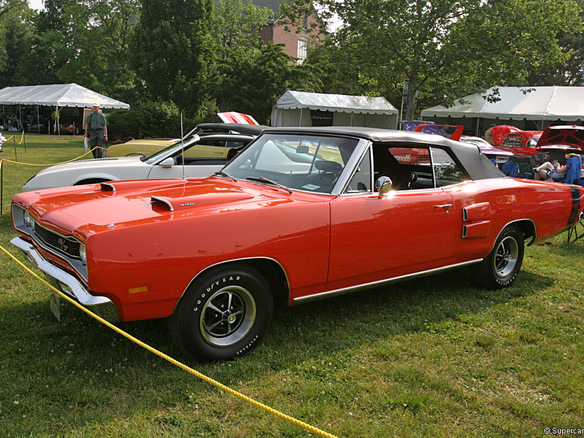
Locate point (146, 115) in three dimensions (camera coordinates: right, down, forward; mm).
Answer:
(-7480, -5301, 25545)

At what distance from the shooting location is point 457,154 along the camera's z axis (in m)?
5.10

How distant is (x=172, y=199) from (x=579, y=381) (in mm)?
3156

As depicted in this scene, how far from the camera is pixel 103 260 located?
9.49 feet

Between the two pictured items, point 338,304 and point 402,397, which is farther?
point 338,304

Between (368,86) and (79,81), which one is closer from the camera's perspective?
(368,86)

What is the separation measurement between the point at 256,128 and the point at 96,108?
856 cm

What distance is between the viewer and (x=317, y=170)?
4.30 m

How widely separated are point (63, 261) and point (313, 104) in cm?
2397

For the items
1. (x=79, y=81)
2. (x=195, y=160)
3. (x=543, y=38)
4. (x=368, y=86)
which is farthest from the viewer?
(x=79, y=81)

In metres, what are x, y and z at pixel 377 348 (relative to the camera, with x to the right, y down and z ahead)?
(0.66, 1.01, 3.93)

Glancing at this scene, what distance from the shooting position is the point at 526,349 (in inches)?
160

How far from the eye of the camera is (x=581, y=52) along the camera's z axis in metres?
43.2

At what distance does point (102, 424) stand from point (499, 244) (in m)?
4.11

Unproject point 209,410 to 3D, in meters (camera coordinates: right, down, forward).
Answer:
(-0.50, 1.16, 3.01)

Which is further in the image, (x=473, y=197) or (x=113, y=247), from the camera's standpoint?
(x=473, y=197)

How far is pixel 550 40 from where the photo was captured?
2391 cm

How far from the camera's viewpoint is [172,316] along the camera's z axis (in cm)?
325

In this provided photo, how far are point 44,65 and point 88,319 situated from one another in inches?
2134

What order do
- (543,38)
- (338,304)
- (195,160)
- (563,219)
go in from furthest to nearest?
(543,38) → (195,160) → (563,219) → (338,304)

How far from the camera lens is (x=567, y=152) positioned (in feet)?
40.5

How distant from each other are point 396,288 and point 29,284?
3764 millimetres

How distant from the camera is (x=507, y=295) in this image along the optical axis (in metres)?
5.30
